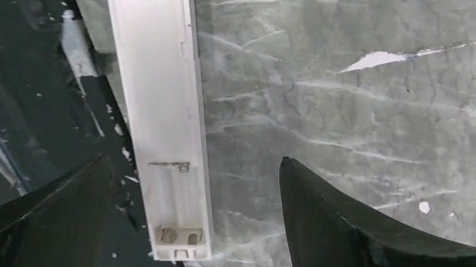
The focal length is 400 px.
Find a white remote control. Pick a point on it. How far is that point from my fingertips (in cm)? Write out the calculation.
Where the fingertips would meet: at (192, 167), depth ≈ 14.9 cm
White remote control: at (160, 80), depth ≈ 16.7 cm
Forward = object depth − fingertip depth = 16.7 − 14.9 = 1.8 cm
Right of the fingertips ≈ -1.4 cm
Down from the fingertips ≈ -3.4 cm
Total distance = √(forward² + right² + down²) = √(1.8² + (-1.4)² + (-3.4)²) = 4.1 cm
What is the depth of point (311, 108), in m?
0.178
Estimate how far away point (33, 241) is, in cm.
8.7
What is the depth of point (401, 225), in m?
0.085
